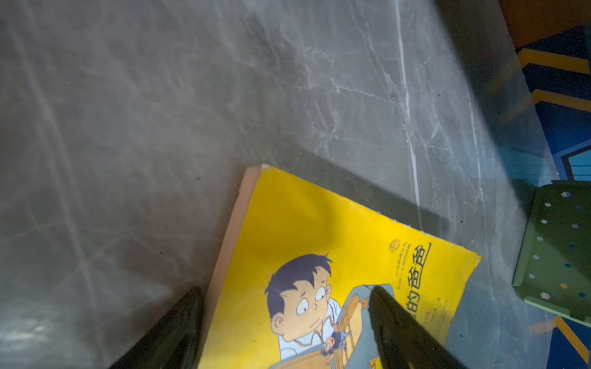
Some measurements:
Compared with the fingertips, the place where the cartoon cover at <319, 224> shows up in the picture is higher.
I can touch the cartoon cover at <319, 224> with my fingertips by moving 0.017m right, 0.021m up and 0.025m forward.
